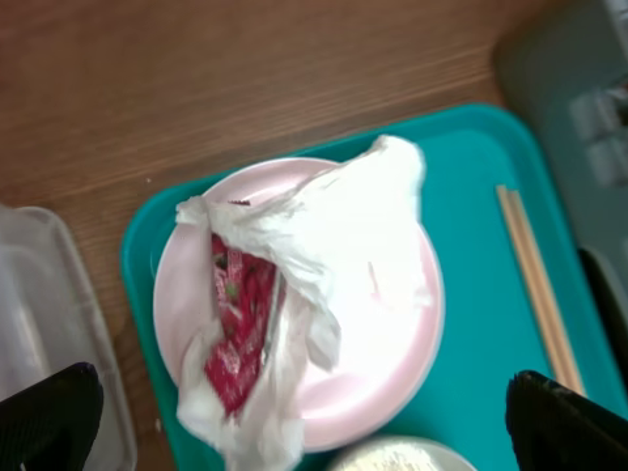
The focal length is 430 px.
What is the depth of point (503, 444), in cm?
30.0
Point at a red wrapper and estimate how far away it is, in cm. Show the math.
Pixel: (245, 272)
Edge pixels: (234, 411), (244, 253)
Size in the image = sqrt((244 - 234)^2 + (411 - 253)^2) = 158 px
Real size: about 8.8 cm
Distance from the camera = focal length * real size / size in the image = 430 * 8.8 / 158 = 23.9 cm
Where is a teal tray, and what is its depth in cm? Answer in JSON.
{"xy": [478, 144], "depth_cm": 32.3}
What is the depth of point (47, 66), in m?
0.30
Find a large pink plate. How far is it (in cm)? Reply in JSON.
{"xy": [349, 398], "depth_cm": 28.8}
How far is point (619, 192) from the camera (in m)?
0.27
